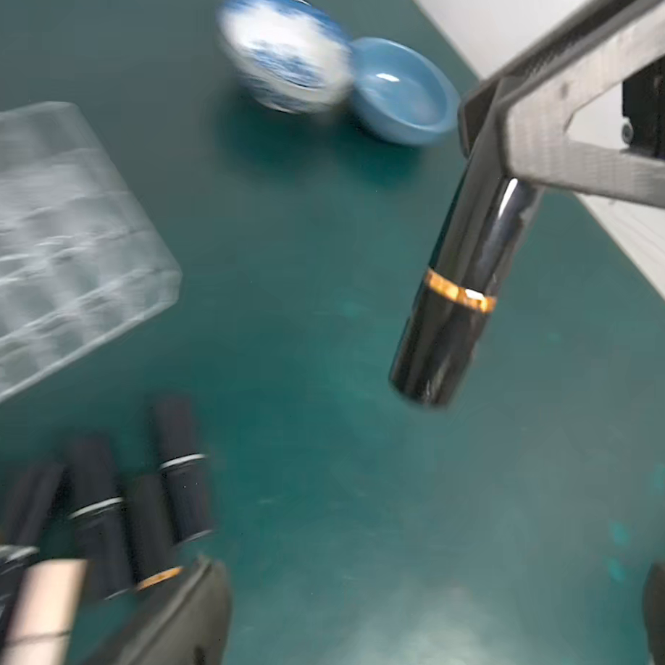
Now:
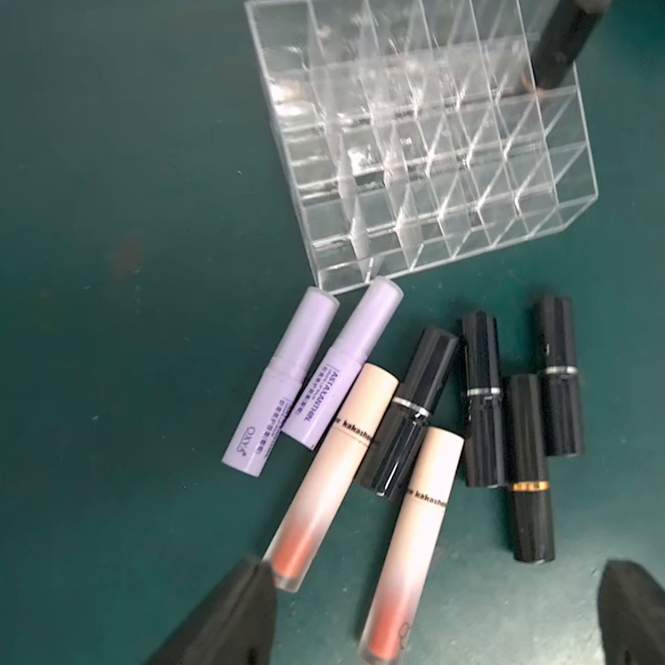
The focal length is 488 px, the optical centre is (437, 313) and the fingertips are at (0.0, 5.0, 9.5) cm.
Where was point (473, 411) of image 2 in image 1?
[85, 530]
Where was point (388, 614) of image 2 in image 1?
out of view
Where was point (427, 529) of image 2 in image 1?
out of view
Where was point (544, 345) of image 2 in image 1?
[161, 444]
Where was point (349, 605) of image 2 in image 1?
out of view
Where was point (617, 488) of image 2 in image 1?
[261, 546]
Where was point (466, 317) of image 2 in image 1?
[71, 442]
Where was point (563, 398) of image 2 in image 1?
[184, 485]
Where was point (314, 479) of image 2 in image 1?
out of view
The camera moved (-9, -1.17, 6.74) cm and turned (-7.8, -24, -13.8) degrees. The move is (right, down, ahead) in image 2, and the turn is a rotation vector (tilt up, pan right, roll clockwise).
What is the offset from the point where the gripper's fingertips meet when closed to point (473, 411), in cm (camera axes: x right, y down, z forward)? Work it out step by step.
Match in image 1: (85, 530)
Lens distortion: small
Corrected for the turn = (85, 530) rotated by (7.8, 24, 13.8) degrees = (317, 375)
Disparity in x = 317 − 473 = -156 px
Pixels from centre = 317 − 437 = -120 px
Depth = (focal length × move right − pixels from centre × move ahead) / disparity = (488 × (-9) − (-120) × 6.74) / (-156) = (-4392 − (-808.8)) / (-156) = -3583.2 / (-156) = 23.0 cm
Right of the camera ≈ 1.7 cm
Down from the camera ≈ 4.3 cm
From the fingertips = (right, down, depth) − fingertips = (1.7, 4.3, 23.0) − (0.0, 5.0, 9.5) = (1.7, -0.7, 13.5) cm
Between the fingers? no
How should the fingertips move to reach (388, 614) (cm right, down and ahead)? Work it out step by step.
Match in image 1: out of view, so can't triangulate
Depth ≈ 19.8 cm
Right of the camera ≈ -2.0 cm
Down from the camera ≈ 11.5 cm
From the fingertips = (right, down, depth) − fingertips = (-2.0, 11.5, 19.8) − (0.0, 5.0, 9.5) = (-2.0, 6.5, 10.3) cm
Between the fingers? no
